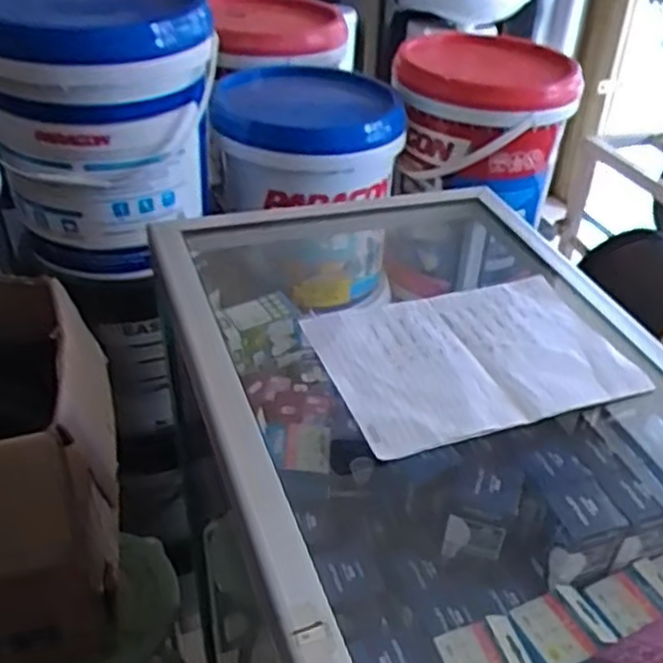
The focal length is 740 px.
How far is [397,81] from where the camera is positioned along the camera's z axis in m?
1.345

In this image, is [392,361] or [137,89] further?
[137,89]

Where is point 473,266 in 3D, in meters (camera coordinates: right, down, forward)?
(0.184, -0.083, 0.961)

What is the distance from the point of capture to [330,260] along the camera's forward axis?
4.013ft

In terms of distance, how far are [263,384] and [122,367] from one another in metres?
0.444

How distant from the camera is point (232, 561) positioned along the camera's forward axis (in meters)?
1.335

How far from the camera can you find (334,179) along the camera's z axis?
3.818 ft

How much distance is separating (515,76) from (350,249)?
50.7 cm

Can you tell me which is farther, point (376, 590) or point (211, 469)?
point (211, 469)

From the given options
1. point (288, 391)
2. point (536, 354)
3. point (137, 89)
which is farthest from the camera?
point (137, 89)

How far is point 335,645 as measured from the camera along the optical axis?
39.9 centimetres

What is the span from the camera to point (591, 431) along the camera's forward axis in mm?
642

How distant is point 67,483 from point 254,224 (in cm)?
35.5

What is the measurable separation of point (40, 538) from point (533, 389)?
0.590 metres

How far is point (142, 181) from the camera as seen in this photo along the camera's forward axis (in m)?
1.027

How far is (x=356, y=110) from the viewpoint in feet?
4.309

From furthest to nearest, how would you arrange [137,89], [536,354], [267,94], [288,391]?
1. [267,94]
2. [137,89]
3. [288,391]
4. [536,354]

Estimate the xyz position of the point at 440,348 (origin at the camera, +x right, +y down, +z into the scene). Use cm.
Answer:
(9.5, 1.5, 63.6)

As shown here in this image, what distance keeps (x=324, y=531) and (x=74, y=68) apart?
0.617 meters

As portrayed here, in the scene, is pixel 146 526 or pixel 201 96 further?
pixel 146 526

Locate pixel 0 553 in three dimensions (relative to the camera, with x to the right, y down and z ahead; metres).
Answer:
(-0.368, 0.249, 0.842)

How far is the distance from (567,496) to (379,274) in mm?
812

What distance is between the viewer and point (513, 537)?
624 millimetres
